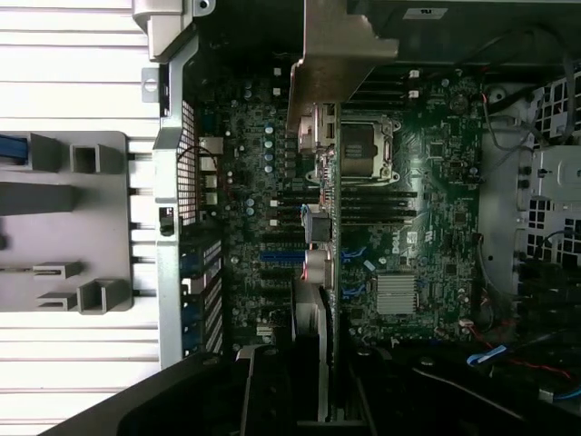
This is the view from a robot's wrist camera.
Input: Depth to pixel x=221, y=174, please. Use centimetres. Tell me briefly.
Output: Roughly 38.4 cm from the viewpoint.
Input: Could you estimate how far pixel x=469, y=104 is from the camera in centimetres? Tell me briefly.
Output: Around 38.9 cm.
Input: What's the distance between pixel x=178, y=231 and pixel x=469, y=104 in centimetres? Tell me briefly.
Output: Close to 33.7 cm.
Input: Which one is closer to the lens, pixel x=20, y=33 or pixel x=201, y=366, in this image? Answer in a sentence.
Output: The nearer one is pixel x=201, y=366.
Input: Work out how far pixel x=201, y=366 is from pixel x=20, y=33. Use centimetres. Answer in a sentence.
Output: They're about 47.8 cm apart.
